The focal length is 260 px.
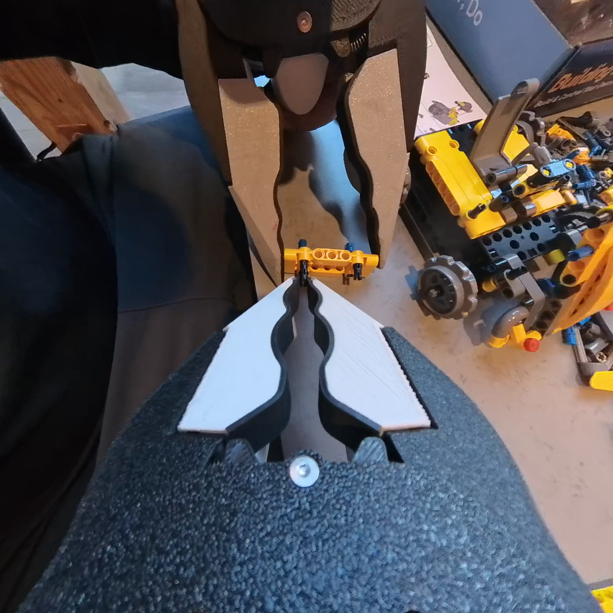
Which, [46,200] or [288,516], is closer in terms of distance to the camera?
[288,516]

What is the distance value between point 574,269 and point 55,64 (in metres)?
1.01

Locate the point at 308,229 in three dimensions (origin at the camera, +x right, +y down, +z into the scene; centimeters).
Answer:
(0.2, -5.5, 18.2)

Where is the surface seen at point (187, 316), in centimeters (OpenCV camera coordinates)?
(-11.0, 0.9, 23.9)

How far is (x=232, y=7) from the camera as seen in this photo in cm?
9.6

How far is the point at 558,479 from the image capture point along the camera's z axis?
153mm

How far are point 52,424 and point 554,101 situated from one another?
451 millimetres

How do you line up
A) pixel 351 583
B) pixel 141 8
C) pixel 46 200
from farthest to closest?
1. pixel 46 200
2. pixel 141 8
3. pixel 351 583

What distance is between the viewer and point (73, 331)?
18.1 centimetres

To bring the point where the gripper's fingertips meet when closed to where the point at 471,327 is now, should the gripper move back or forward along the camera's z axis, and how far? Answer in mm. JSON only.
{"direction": "forward", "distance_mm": 21}

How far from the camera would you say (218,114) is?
113 mm

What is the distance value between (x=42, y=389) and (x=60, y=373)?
0.041 feet

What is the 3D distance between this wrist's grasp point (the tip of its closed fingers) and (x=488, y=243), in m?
0.12

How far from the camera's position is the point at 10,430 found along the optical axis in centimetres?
14.6

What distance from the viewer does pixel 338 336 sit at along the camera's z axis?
0.09m

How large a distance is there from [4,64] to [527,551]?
1059mm

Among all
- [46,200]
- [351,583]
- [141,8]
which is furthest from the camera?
[46,200]

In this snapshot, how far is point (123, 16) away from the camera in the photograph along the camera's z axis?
0.628ft

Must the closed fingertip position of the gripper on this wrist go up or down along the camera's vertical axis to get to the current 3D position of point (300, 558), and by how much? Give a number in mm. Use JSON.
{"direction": "down", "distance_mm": 54}

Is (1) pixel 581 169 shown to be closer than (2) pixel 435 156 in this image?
No

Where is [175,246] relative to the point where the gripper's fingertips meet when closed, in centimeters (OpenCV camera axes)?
(-12.7, -4.4, 9.6)

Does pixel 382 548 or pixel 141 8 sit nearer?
pixel 382 548

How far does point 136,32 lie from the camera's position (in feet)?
0.66

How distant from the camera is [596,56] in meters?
0.18

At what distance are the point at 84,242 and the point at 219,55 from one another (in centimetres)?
19.4

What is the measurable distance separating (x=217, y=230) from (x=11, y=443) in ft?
0.69

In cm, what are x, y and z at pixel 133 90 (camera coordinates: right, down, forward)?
(-70.3, -88.0, 104.6)
